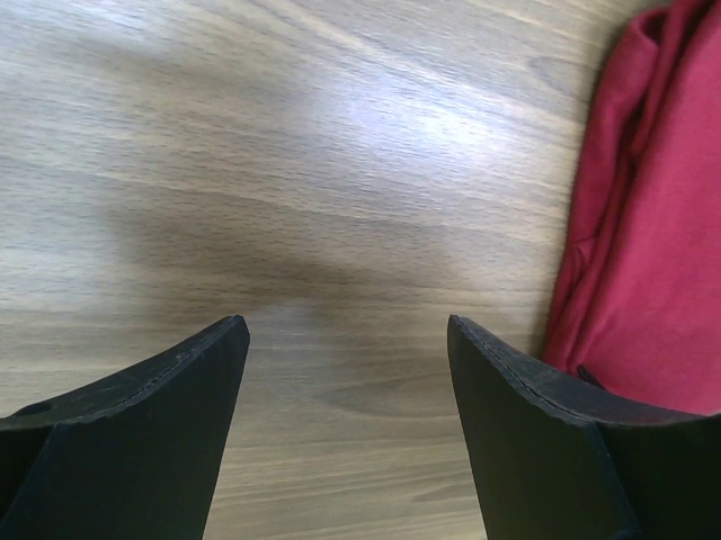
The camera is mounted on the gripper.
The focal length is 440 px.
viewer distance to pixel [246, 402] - 6.9 inches.
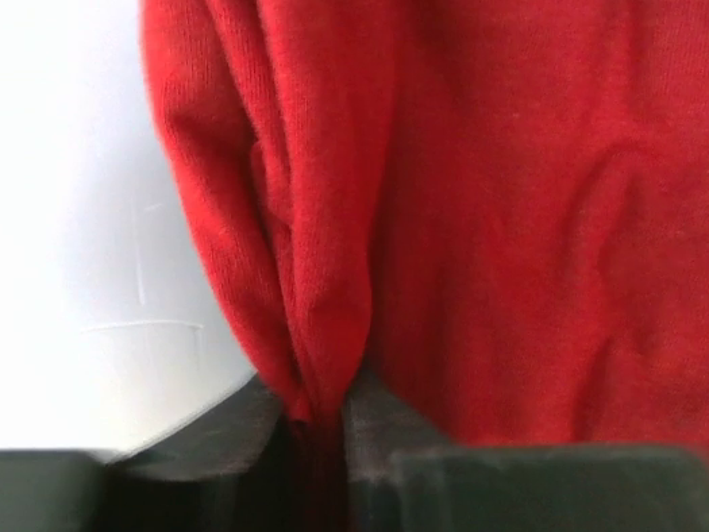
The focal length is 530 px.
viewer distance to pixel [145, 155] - 6.9 inches.
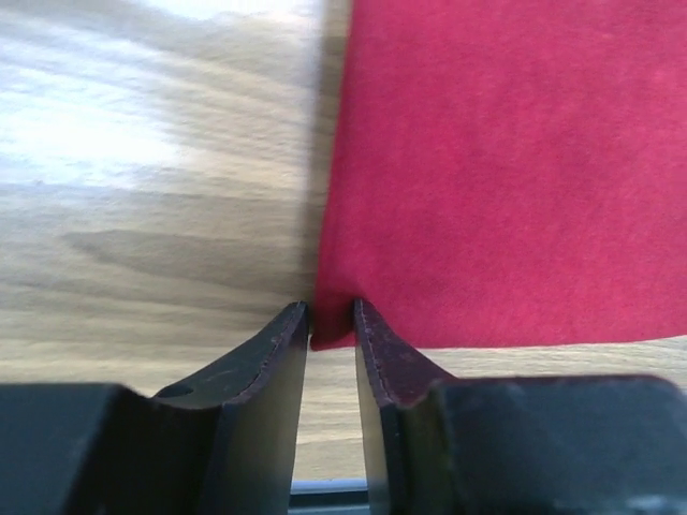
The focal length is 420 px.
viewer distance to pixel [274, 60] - 4.4 inches.
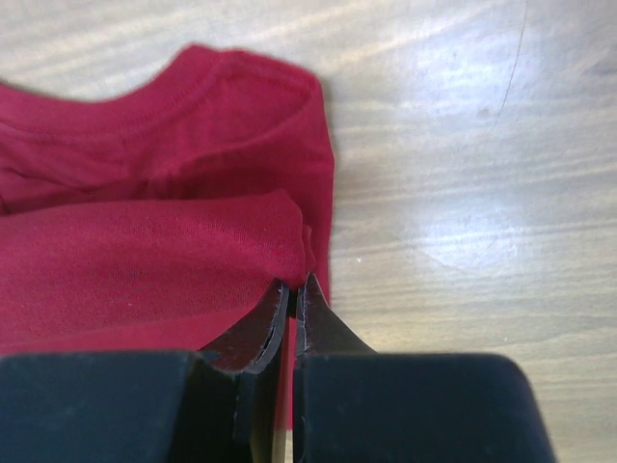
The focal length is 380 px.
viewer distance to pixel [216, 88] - 7.4 inches.
